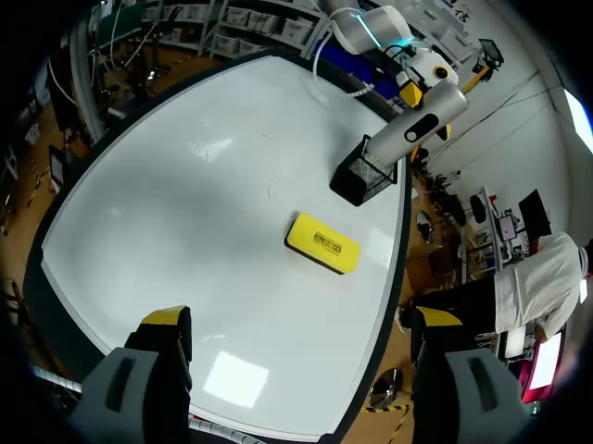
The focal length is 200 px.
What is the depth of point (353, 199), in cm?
35.2
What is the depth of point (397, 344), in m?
1.174
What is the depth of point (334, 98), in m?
0.502
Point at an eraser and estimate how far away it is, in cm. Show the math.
Pixel: (323, 242)
Endpoints: (315, 261), (333, 229)
Apparent size = sqrt((333 - 315)^2 + (261 - 229)^2) = 37 px
Real size: about 5.4 cm
Distance = focal length * real size / apparent size = 200 * 5.4 / 37 = 29.2 cm
